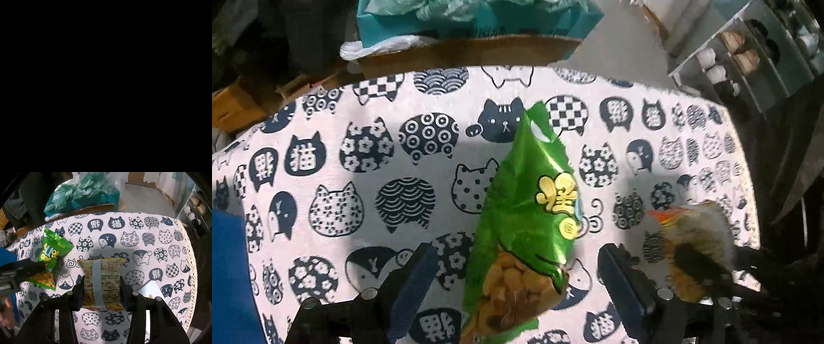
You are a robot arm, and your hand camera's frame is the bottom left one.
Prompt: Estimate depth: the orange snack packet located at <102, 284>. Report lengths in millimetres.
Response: 87 millimetres.

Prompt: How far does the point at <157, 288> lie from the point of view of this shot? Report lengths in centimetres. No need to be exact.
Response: Close to 14 centimetres.

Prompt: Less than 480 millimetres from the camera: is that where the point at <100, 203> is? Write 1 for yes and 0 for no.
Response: 1

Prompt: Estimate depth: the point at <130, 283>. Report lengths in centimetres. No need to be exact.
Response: Roughly 16 centimetres from the viewpoint.

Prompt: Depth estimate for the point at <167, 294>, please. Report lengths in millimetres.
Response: It's about 130 millimetres away.

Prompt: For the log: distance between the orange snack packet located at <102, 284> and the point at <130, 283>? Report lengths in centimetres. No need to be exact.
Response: My estimate is 9 centimetres.

